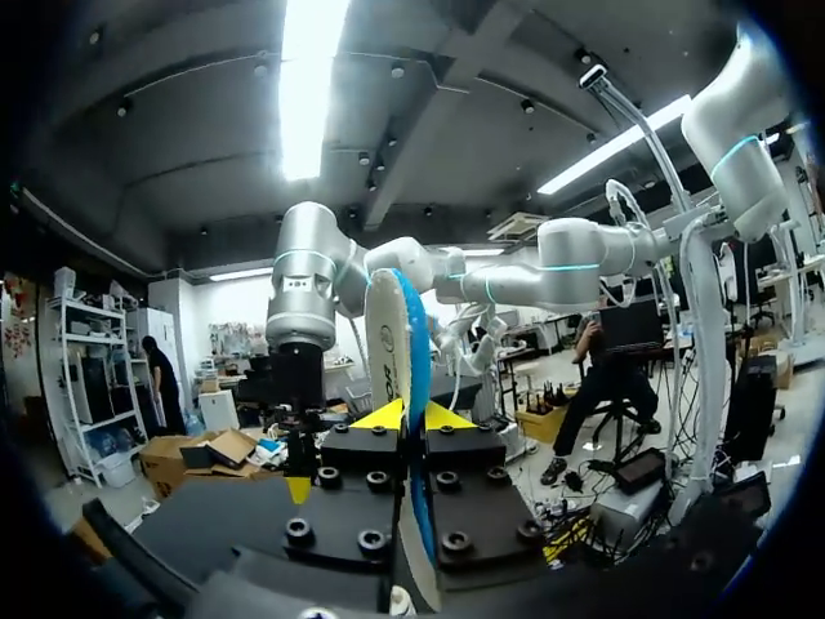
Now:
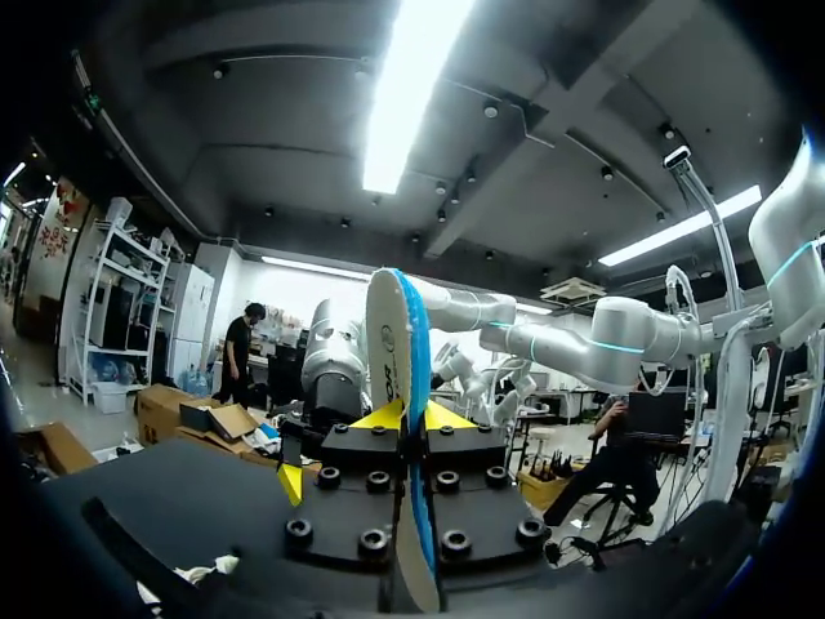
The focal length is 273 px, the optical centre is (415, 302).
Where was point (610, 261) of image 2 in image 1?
[549, 189]
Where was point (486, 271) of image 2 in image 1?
[429, 227]
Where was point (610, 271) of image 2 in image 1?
[551, 199]
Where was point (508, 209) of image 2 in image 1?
[436, 162]
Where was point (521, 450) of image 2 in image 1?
[512, 390]
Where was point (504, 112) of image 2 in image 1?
[411, 70]
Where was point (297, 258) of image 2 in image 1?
[243, 267]
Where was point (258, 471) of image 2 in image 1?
[268, 486]
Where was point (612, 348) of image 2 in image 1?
[565, 269]
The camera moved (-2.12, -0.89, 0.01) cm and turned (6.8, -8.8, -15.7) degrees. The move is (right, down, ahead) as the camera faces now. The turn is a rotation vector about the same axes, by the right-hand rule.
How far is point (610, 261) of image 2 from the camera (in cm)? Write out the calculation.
In image 1: (549, 189)
Lens distortion: too large to triangulate
Estimated depth ≈ 293.9 cm
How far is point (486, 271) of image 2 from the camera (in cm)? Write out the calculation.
In image 1: (429, 227)
Lens distortion: small
Without the rotation = (429, 227) rotated by (-6.8, 8.8, 15.7) degrees = (486, 271)
Parallax in x = 486 − 486 = 0 px, too small to triangulate
Estimated depth ≈ 502.8 cm
